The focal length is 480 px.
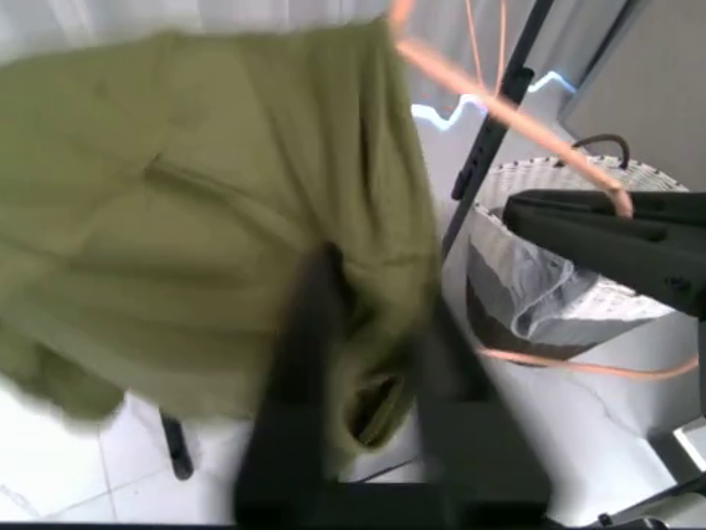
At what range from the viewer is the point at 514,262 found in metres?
0.93

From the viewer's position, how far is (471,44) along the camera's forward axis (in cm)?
148.6

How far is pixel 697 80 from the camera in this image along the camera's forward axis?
1413 millimetres

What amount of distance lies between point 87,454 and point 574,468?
115.3cm

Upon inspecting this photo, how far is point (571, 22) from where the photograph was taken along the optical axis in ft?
5.44

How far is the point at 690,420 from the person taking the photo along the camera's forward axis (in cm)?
125.5

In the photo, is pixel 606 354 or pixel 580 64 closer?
pixel 606 354

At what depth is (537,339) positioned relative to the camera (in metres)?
1.13

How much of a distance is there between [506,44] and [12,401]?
69.08 inches

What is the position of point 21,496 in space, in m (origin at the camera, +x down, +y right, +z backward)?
(0.520, -0.742, -1.008)

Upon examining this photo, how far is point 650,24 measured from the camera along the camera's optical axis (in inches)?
58.00

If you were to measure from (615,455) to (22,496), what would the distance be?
139.1cm

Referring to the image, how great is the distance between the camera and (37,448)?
106.2cm

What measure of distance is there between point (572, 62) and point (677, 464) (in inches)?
55.14

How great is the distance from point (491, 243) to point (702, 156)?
2.994ft

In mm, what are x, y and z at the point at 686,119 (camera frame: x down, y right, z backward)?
(-427, 979, -1465)

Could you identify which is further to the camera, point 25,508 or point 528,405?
point 528,405

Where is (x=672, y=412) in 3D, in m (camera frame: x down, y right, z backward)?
(0.378, 0.814, -1.261)

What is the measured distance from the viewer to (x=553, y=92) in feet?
6.16

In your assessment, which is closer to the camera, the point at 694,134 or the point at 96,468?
the point at 96,468

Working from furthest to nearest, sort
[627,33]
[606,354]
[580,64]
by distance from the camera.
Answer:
1. [580,64]
2. [627,33]
3. [606,354]

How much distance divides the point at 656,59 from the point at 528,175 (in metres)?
0.79

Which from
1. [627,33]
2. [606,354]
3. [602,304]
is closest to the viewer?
[602,304]
